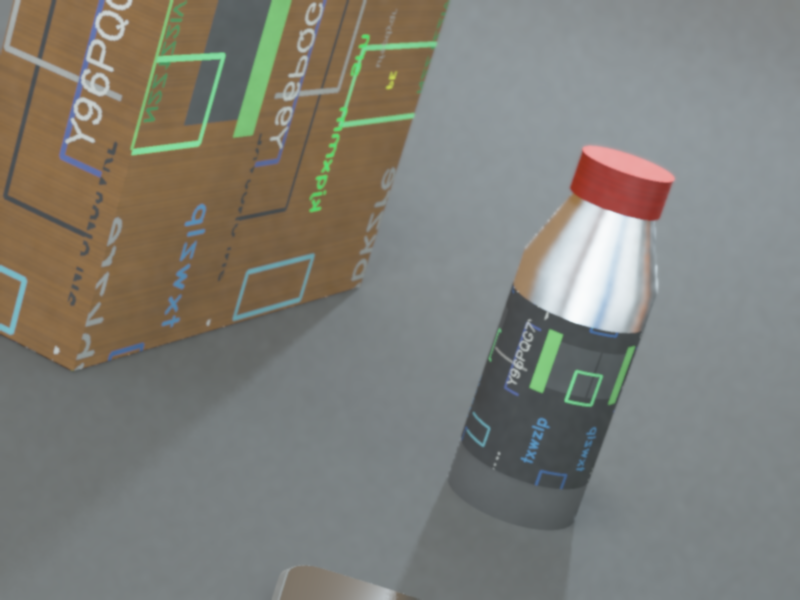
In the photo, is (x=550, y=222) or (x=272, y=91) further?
(x=272, y=91)

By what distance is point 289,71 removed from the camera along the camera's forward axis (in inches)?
26.07

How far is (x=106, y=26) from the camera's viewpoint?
1.938ft

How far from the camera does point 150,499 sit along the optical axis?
0.546 metres

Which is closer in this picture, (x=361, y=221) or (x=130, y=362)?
(x=130, y=362)

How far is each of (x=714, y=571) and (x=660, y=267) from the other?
37.4cm

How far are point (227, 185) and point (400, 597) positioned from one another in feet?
0.635

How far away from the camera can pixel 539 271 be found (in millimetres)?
591

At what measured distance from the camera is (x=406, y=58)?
742 millimetres

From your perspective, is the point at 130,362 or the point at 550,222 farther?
the point at 130,362

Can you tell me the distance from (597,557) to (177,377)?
0.152m

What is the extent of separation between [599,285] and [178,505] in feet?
0.474

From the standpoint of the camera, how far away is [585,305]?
0.585 metres

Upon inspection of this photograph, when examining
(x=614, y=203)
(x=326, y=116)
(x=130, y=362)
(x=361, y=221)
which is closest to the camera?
(x=614, y=203)

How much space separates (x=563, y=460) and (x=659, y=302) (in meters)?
0.324

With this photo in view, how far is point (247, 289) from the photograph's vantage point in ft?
2.302

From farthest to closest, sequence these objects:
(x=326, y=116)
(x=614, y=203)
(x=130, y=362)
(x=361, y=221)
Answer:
(x=361, y=221) → (x=326, y=116) → (x=130, y=362) → (x=614, y=203)

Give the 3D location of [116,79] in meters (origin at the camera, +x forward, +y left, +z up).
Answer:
(0.592, 0.088, 0.068)

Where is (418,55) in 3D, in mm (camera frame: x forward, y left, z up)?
(751, -7, 96)

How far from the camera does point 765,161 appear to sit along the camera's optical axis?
1.362 m

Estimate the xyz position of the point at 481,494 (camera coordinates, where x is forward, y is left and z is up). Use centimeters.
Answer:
(60.9, -2.6, -6.2)

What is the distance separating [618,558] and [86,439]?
6.79 inches

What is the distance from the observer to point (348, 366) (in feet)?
2.295
